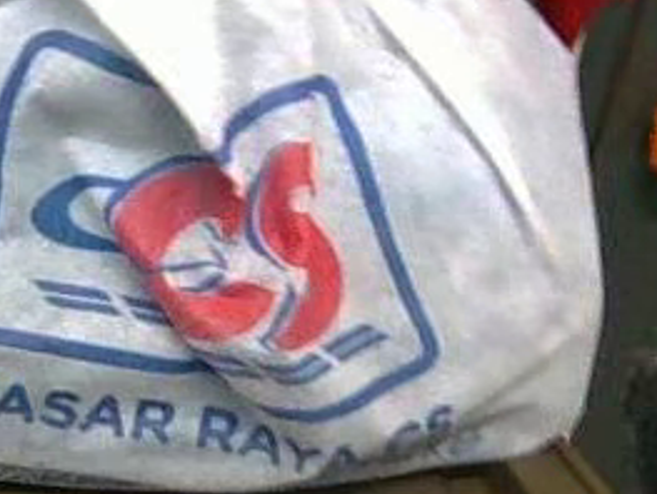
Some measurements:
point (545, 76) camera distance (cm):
40.0
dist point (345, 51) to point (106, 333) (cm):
11.8
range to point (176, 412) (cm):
32.0
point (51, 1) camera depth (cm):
29.0
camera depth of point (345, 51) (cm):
33.2
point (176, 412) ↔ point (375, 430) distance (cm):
6.5
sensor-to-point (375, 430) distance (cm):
32.9
